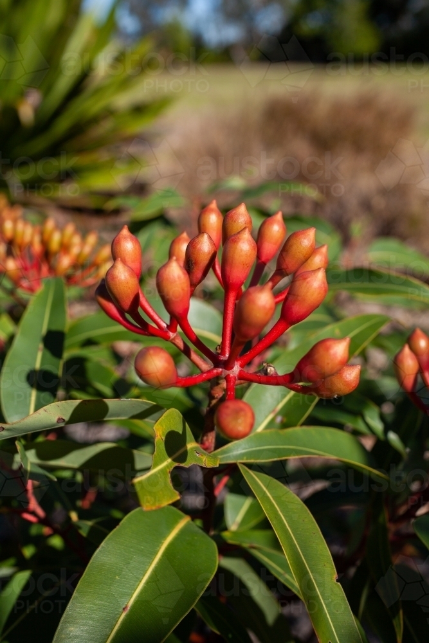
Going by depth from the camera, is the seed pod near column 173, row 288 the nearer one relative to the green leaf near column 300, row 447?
yep
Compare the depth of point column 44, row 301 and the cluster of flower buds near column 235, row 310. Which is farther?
point column 44, row 301
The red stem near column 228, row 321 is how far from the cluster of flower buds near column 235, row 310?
approximately 0.016m
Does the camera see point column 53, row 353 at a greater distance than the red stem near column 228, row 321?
yep
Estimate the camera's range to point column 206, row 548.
approximately 0.278m
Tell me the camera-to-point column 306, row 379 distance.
approximately 0.242m
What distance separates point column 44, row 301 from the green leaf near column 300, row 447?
approximately 0.160m
